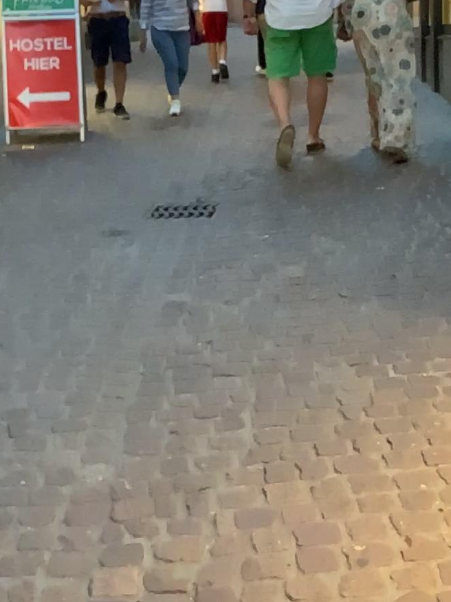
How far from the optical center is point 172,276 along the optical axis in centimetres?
475

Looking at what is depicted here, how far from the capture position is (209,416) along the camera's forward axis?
130 inches

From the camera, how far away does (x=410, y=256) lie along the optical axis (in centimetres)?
477

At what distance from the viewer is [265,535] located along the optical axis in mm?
2605

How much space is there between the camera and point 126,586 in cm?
243

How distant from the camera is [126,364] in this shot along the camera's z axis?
3.77 m

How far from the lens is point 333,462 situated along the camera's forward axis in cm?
294

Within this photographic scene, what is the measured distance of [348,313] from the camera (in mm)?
4124

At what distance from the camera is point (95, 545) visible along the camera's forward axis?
261 cm
